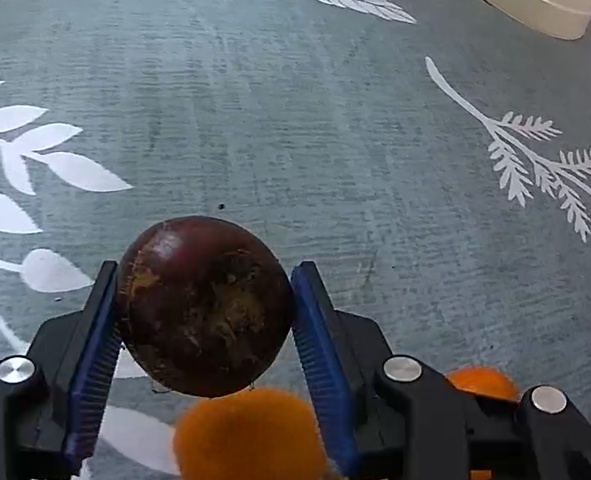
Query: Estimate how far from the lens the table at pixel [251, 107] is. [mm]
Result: Roughly 241 mm from the viewpoint.
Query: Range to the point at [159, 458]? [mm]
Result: Somewhere near 148 mm.
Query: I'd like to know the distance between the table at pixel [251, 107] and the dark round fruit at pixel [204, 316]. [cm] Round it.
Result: I'd say 16 cm.
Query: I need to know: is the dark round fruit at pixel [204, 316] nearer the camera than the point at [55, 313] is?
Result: yes
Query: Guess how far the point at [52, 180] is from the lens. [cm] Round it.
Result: The point at [52, 180] sits about 20 cm away.
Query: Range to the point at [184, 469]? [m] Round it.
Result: 0.13 m or so.
